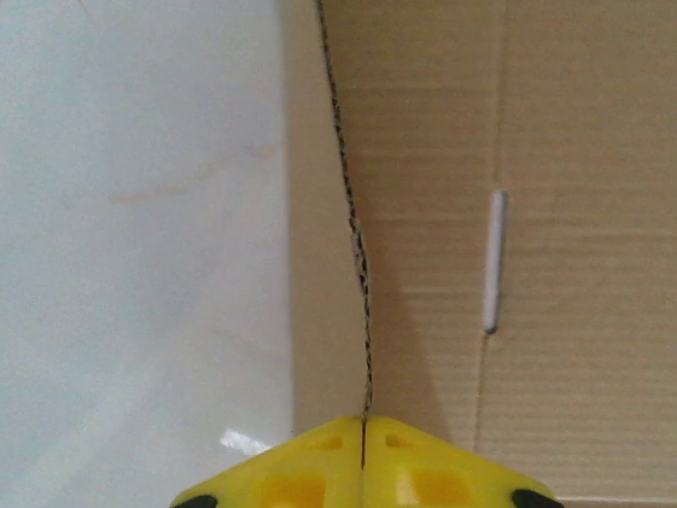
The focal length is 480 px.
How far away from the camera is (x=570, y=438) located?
136 millimetres

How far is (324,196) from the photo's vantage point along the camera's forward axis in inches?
4.94

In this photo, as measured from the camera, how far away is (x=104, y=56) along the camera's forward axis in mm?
122

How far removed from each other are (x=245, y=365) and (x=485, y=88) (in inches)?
3.92

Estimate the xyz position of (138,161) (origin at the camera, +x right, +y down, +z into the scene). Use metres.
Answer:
(-0.053, -0.024, 0.127)

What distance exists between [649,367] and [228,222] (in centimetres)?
12.4

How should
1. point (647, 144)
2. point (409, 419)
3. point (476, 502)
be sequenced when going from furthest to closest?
point (409, 419)
point (647, 144)
point (476, 502)

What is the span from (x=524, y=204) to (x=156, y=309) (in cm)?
10.6

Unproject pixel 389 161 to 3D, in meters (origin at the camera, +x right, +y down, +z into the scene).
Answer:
(0.013, -0.024, 0.122)

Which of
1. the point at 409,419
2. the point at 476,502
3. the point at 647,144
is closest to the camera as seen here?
the point at 476,502

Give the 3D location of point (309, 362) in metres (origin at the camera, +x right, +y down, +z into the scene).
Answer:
(-0.008, 0.031, 0.137)

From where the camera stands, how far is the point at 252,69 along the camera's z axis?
120 mm

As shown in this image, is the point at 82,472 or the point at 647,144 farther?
the point at 82,472

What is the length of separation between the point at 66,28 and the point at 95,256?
2.30 inches

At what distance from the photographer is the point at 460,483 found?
68 mm

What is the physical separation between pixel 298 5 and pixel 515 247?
0.267ft

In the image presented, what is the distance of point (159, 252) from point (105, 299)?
0.023m

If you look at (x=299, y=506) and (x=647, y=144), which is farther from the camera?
(x=647, y=144)

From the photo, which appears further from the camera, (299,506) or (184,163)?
(184,163)

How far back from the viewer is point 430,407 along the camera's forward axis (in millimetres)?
136

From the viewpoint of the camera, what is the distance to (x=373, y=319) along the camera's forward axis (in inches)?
5.17

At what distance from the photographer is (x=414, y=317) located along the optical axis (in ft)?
0.427

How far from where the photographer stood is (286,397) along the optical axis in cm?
14.0
